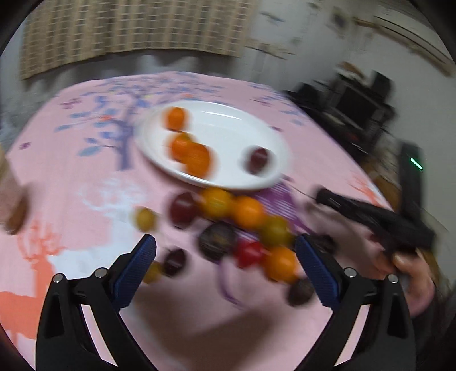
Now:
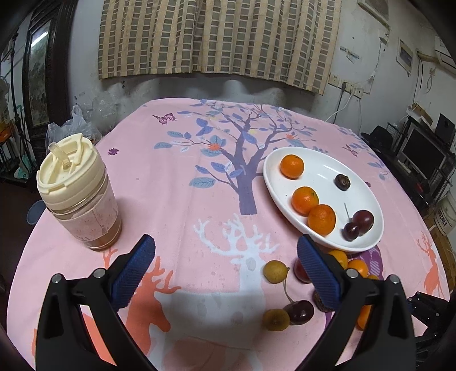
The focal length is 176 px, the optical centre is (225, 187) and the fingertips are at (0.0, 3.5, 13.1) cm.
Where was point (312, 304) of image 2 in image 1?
[190, 252]
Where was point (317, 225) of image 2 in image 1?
[192, 167]
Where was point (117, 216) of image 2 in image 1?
[22, 198]
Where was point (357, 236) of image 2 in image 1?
[250, 174]
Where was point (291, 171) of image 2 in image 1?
[174, 123]
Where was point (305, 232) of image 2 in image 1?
[176, 176]
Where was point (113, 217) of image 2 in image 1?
[14, 196]
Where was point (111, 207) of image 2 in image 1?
[12, 187]
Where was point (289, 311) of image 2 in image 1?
[165, 262]
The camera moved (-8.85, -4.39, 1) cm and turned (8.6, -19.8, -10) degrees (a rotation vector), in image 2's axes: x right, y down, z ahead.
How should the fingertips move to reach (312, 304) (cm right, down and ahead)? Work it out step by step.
Match in image 1: (190, 252)
Lens distortion: too large to triangulate
Estimated depth ≈ 13.9 cm
Right of the camera ≈ 9.2 cm
Down from the camera ≈ 12.4 cm
Offset = (right, down, depth) − fingertips = (9.2, 12.4, 13.9) − (0.0, 3.5, 13.1) = (9.2, 8.9, 0.8) cm
If I closed now, would that point be between the fingertips? no
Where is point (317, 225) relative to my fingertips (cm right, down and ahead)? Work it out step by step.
Match in image 1: (192, 167)
Lens distortion: too large to triangulate
Estimated depth ≈ 20.1 cm
Right of the camera ≈ 11.9 cm
Down from the camera ≈ 4.9 cm
Offset = (right, down, depth) − fingertips = (11.9, 4.9, 20.1) − (0.0, 3.5, 13.1) = (11.9, 1.4, 7.0) cm
If I closed now, would that point be between the fingertips? no
